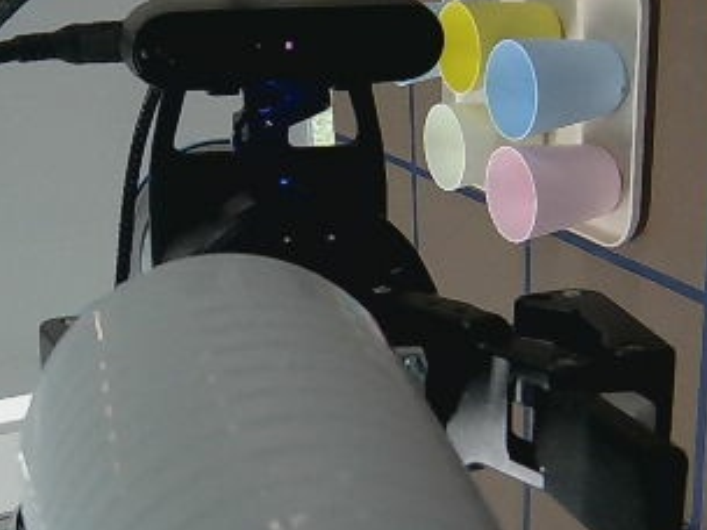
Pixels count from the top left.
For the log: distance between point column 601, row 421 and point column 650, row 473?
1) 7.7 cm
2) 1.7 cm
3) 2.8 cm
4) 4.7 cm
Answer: 2
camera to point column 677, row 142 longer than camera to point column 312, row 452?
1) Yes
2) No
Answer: 1
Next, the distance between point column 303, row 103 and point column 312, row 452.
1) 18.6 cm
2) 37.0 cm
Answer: 1
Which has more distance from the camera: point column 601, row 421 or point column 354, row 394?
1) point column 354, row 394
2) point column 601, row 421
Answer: 2
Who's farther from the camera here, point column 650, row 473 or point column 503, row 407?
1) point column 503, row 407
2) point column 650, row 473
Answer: 1
